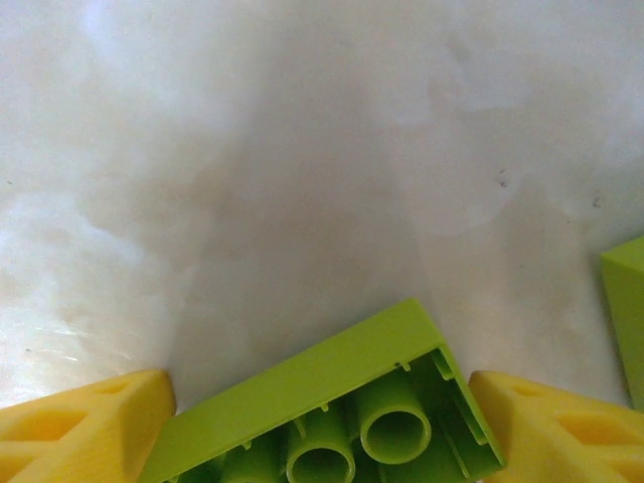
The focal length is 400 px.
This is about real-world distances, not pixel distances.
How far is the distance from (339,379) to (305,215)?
0.033 m

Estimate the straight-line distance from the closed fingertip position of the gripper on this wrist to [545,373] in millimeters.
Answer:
56

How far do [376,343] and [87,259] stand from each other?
63 mm

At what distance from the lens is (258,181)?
0.265ft

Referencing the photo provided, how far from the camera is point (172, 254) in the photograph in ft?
0.277

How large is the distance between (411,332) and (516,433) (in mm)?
26

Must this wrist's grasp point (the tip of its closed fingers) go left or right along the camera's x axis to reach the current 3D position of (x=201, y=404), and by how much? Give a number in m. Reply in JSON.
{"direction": "left", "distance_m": 0.026}

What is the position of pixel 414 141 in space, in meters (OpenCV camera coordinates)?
(0.020, -0.021, 0.080)

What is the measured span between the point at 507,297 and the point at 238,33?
7.9cm

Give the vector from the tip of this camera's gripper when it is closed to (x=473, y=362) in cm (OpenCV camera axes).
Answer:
(3.7, -0.6, 0.0)

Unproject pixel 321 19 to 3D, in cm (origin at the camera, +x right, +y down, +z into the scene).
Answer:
(0.1, -4.2, 7.3)

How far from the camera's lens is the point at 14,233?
0.082m

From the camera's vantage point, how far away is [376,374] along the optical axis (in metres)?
0.069

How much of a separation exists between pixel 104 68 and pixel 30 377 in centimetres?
7.2

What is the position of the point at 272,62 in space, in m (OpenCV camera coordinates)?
(-0.008, -0.035, 0.075)

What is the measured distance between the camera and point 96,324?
88mm

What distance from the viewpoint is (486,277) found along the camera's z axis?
0.088 m

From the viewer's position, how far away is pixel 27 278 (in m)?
0.085

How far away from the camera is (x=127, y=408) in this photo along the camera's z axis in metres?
0.073

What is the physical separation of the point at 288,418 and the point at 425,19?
0.077 meters

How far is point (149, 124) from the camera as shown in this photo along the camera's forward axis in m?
0.077
